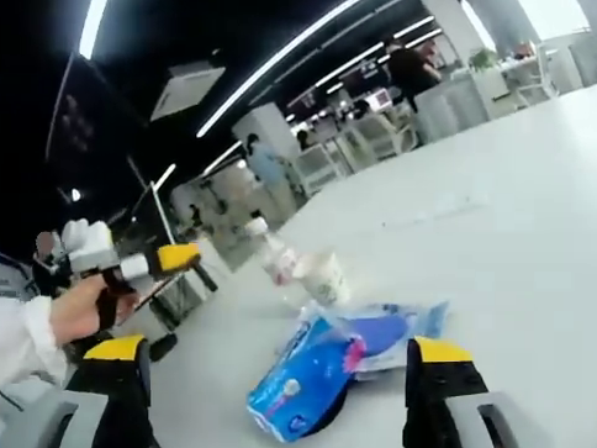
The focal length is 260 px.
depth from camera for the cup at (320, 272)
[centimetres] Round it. approximately 38 centimetres
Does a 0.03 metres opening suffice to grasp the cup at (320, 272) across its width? no
